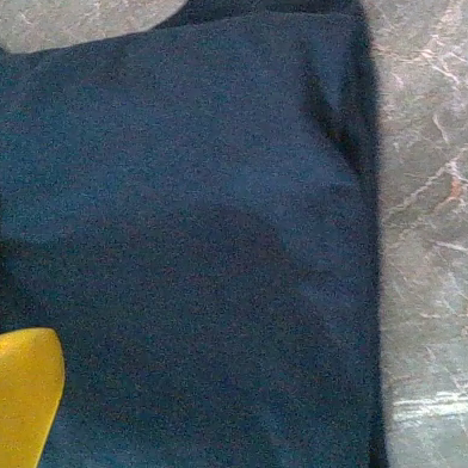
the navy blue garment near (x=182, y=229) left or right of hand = left
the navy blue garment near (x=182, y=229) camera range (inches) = 8
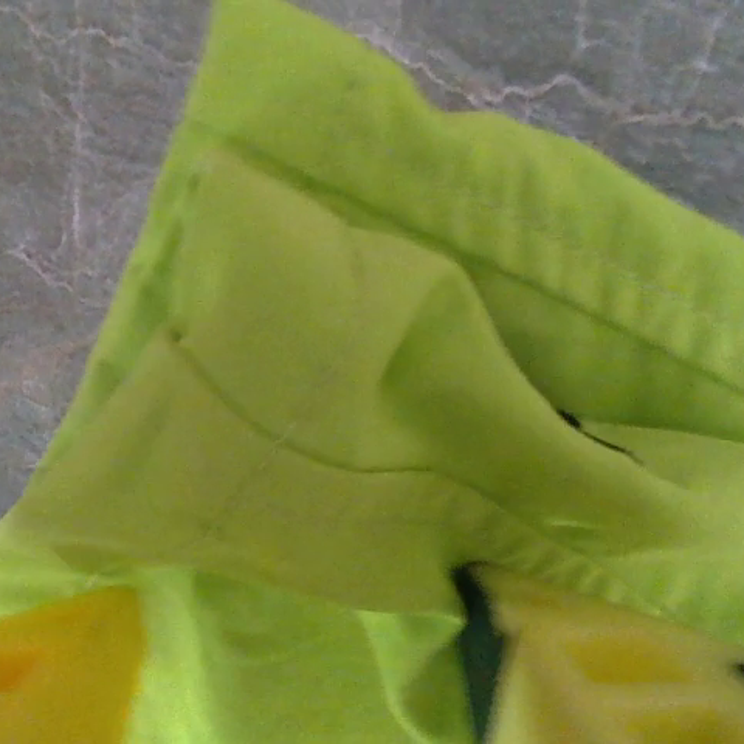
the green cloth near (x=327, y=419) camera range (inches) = 3
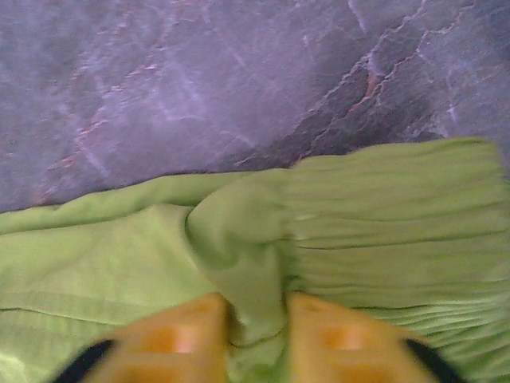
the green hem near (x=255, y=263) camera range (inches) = 4
